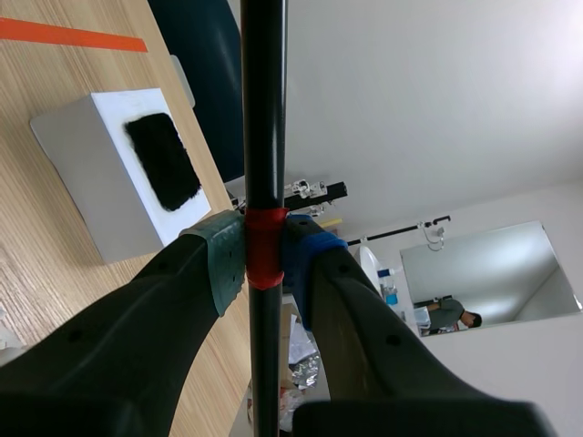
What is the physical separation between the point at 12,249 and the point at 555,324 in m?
2.498

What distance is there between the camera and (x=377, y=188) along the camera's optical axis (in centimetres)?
230.5

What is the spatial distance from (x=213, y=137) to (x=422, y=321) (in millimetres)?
2277

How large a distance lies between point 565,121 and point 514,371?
140.7cm

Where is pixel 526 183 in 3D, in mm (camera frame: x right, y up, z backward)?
(1565, 227, -2413)

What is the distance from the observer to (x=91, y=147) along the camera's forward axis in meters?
0.319

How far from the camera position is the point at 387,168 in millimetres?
2132

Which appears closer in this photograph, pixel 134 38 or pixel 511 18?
pixel 134 38

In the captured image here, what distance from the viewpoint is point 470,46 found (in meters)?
1.471

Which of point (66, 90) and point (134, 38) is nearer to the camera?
point (66, 90)

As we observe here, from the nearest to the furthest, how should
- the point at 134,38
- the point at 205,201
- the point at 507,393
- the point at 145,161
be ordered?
1. the point at 145,161
2. the point at 205,201
3. the point at 134,38
4. the point at 507,393

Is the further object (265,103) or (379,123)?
(379,123)

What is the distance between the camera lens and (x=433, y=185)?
2.318 metres

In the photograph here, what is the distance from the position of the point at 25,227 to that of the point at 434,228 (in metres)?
2.599

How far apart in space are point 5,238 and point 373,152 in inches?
73.87

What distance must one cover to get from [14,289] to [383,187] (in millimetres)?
2168

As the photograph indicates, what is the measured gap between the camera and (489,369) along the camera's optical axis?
201.2 cm

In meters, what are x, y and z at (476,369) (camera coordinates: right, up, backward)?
(1.037, -0.883, -2.038)

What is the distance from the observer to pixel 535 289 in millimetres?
2660

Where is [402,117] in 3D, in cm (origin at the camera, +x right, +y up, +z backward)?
(52.6, 49.7, -178.7)

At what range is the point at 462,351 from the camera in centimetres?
211.8

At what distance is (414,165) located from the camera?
83.76 inches

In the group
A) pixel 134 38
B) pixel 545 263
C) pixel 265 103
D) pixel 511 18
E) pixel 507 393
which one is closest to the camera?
pixel 265 103
